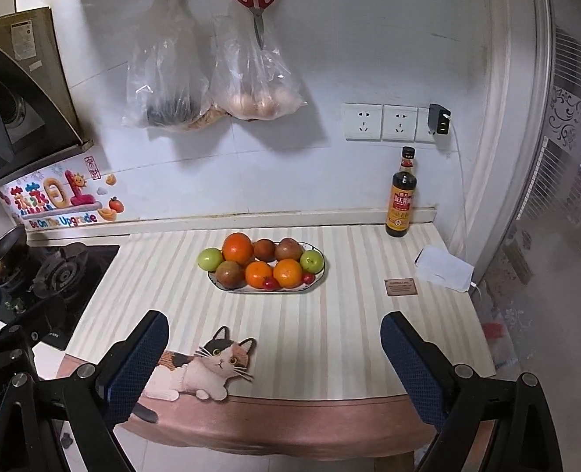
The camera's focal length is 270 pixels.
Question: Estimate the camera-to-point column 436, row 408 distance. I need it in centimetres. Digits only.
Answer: 6.4

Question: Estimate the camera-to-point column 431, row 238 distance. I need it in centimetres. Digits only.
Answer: 69.4

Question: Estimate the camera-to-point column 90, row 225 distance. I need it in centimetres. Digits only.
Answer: 81.0

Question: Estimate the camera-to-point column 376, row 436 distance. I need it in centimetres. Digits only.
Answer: 34.7

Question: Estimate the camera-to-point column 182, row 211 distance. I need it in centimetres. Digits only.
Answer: 77.0

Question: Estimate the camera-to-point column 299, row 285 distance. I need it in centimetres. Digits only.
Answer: 59.3

